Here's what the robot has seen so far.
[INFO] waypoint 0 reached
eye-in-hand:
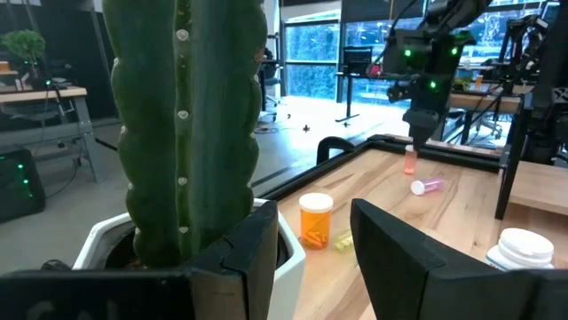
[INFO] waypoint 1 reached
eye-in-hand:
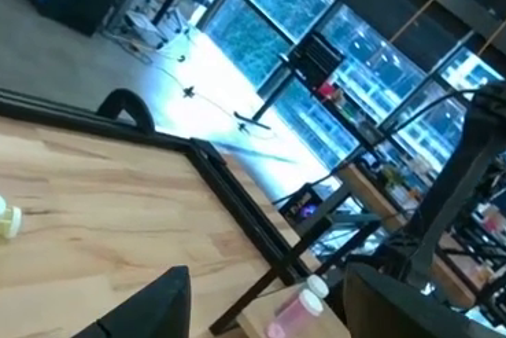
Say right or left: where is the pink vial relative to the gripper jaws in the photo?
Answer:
right
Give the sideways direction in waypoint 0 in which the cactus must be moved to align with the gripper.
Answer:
right
